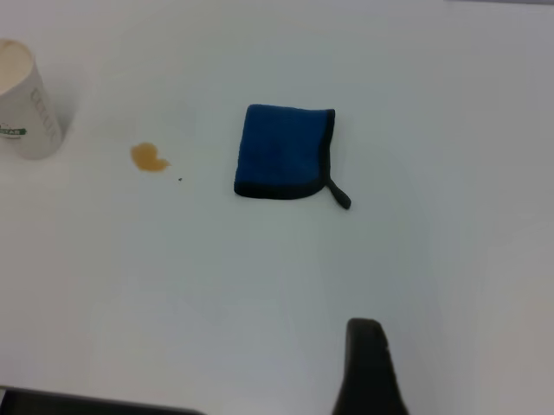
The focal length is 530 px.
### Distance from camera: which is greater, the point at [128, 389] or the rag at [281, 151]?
The rag at [281, 151].

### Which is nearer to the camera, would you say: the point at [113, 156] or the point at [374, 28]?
The point at [113, 156].

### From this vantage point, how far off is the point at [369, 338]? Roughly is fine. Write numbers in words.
One hundred fourteen millimetres.

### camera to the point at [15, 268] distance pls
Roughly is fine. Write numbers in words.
Five hundred fifty millimetres.

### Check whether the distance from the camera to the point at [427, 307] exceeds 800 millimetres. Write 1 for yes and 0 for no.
0

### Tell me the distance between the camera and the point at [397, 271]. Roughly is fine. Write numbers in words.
Five hundred thirty-six millimetres.

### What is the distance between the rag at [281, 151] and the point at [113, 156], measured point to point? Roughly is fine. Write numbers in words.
One hundred ninety-nine millimetres.

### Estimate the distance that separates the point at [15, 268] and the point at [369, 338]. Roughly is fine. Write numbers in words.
Five hundred twenty-three millimetres.

